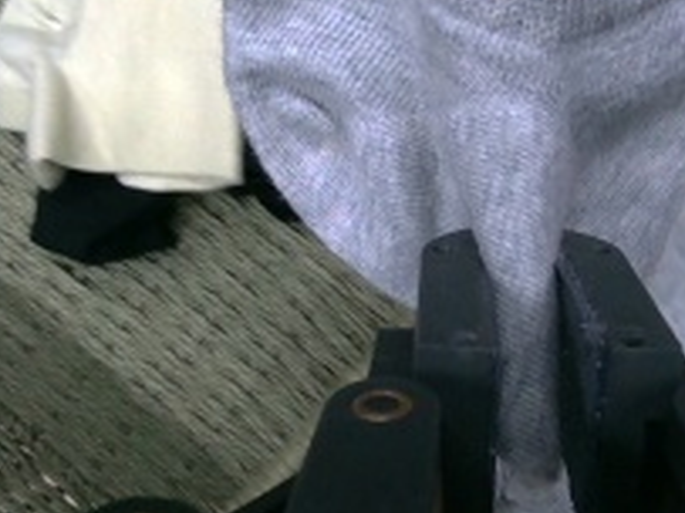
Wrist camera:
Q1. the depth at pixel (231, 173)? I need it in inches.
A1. approx. 10.2 in

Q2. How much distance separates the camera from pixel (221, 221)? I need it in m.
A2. approx. 0.297 m

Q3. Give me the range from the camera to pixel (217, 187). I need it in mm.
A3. approx. 268 mm

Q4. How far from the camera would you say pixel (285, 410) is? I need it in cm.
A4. approx. 29.5 cm

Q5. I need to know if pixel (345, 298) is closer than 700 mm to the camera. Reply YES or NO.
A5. YES

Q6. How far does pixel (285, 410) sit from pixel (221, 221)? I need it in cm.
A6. approx. 7.8 cm

